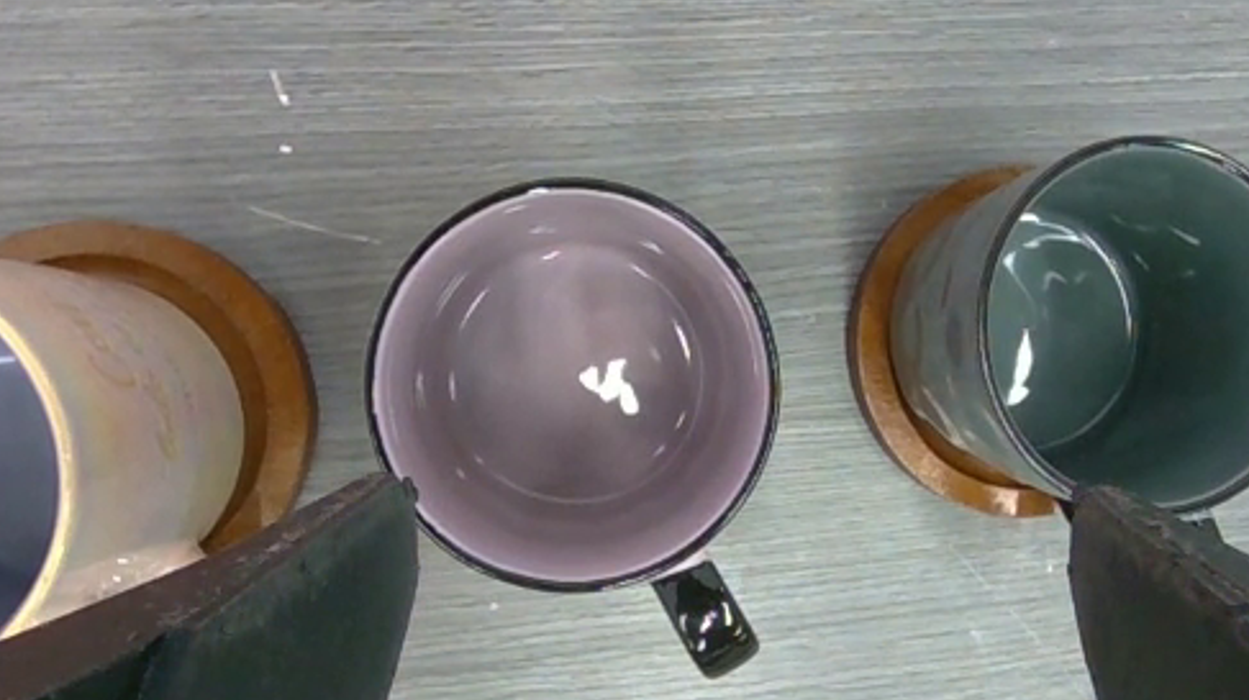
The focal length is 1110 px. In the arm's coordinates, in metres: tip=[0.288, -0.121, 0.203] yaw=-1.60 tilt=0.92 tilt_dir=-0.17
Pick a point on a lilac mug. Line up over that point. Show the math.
Lilac mug: pixel (573, 378)
Where the gripper would land: (638, 449)
Offset right in the image ≈ -0.019 m
Offset up in the image ≈ 0.020 m
Image right, in the arm's axes = (cos(yaw), sin(yaw)) = (cos(-1.60), sin(-1.60)) = (-0.029, -1.000)
Image up, in the arm's axes = (-sin(yaw), cos(yaw)) = (1.000, -0.029)
Move = offset right × image right + offset up × image up = -0.019 × (-0.029, -1.000) + 0.020 × (1.000, -0.029) = (0.021, 0.018) m
New position = tip + move = (0.288, -0.121) + (0.021, 0.018) = (0.309, -0.103) m
Distance to move = √(0.021² + 0.018²) = 0.028 m
Lined up already (within 0.02 m)? 0.028 ≥ 0.02, so no
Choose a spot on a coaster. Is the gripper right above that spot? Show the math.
Coaster: pixel (129, 255)
Where the gripper would land: (638, 449)
Offset right in the image ≈ -0.139 m
Offset up in the image ≈ 0.053 m
Image right, in the arm's axes = (cos(yaw), sin(yaw)) = (cos(-1.60), sin(-1.60)) = (-0.029, -1.000)
Image up, in the arm's axes = (-sin(yaw), cos(yaw)) = (1.000, -0.029)
Move = offset right × image right + offset up × image up = -0.139 × (-0.029, -1.000) + 0.053 × (1.000, -0.029) = (0.057, 0.137) m
New position = tip + move = (0.288, -0.121) + (0.057, 0.137) = (0.345, 0.016) m
Distance to move = √(0.057² + 0.137²) = 0.148 m
Lined up (within 0.02 m)? 0.148 ≥ 0.02, so no
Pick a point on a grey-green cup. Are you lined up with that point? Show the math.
Grey-green cup: pixel (1109, 306)
Where the gripper would land: (638, 449)
Offset right in the image ≈ 0.146 m
Offset up in the image ≈ 0.044 m
Image right, in the arm's axes = (cos(yaw), sin(yaw)) = (cos(-1.60), sin(-1.60)) = (-0.029, -1.000)
Image up, in the arm's axes = (-sin(yaw), cos(yaw)) = (1.000, -0.029)
Move = offset right × image right + offset up × image up = 0.146 × (-0.029, -1.000) + 0.044 × (1.000, -0.029) = (0.040, -0.147) m
New position = tip + move = (0.288, -0.121) + (0.040, -0.147) = (0.328, -0.268) m
Distance to move = √(0.040² + (-0.147)²) = 0.152 m
Lined up (within 0.02 m)? 0.152 ≥ 0.02, so no
